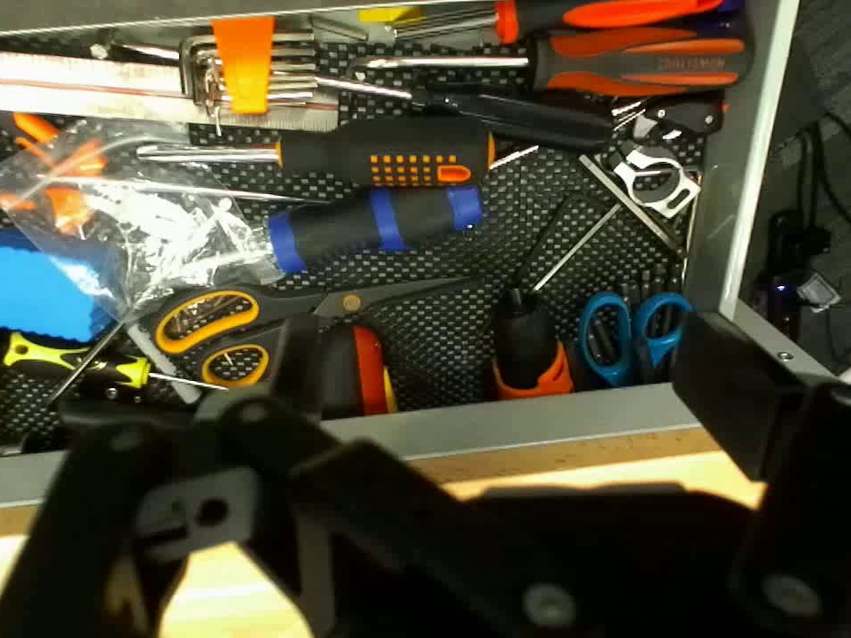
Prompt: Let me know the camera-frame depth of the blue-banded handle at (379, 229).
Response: ~33.9 centimeters

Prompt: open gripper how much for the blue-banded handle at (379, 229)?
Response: ~3.3 centimeters

